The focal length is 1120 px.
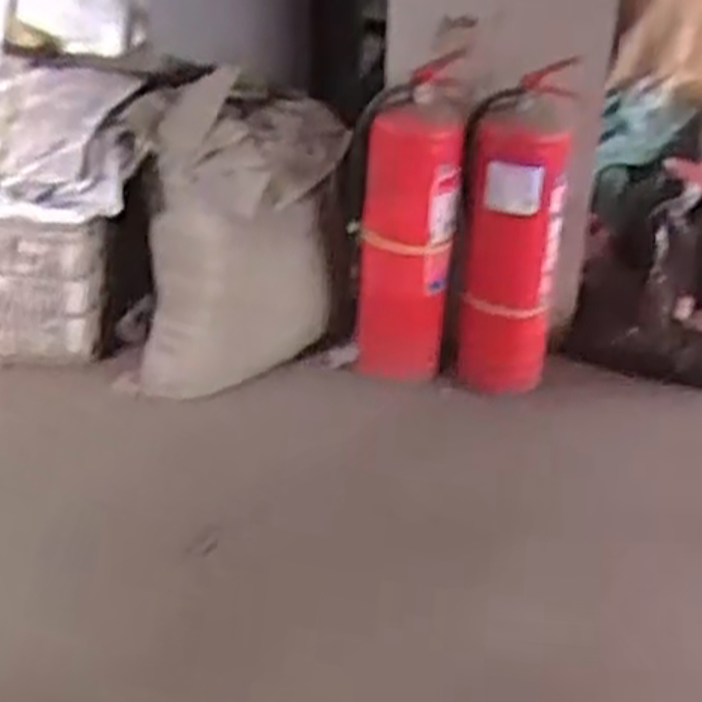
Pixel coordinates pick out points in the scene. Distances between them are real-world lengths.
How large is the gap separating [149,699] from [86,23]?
1.552m

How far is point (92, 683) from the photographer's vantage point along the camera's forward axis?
145.8cm

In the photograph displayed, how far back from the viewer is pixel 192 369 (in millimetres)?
2045

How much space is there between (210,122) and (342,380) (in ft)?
1.623

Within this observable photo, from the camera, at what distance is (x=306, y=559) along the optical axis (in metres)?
1.626

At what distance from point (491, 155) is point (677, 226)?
608mm

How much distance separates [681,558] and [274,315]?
803mm

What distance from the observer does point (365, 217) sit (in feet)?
6.462

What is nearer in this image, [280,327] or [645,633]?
[645,633]

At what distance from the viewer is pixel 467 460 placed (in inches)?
67.95

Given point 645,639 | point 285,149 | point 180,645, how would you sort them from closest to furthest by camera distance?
point 180,645 → point 645,639 → point 285,149

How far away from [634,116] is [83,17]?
1325mm

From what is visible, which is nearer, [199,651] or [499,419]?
[199,651]

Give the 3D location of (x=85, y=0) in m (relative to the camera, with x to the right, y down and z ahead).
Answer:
(-0.557, -0.736, 2.411)

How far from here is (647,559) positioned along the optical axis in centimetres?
174.9

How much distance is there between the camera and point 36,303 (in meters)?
2.052

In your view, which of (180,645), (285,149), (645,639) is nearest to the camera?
(180,645)

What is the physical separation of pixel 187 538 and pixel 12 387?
0.587 metres

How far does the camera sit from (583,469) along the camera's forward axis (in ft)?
5.874

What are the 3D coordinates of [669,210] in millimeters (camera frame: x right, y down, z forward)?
(636, -282, 2208)

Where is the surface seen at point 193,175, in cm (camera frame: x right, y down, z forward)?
(-27.2, -30.4, 196.9)

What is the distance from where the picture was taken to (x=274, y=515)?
164.1 centimetres
